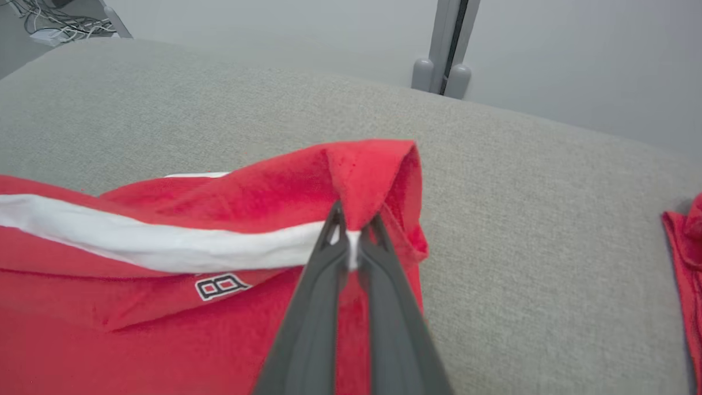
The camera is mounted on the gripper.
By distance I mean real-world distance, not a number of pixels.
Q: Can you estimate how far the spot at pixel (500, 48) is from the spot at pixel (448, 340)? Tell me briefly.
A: About 49.9 cm, straight-line.
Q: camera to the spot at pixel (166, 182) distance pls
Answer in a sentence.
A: I'd say 21.2 cm.
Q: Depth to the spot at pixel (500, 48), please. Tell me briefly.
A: Estimated at 46.7 cm.
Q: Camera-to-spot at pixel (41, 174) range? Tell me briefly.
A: Maybe 25.2 cm.
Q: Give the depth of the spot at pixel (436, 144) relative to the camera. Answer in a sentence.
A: That's 25.2 cm.
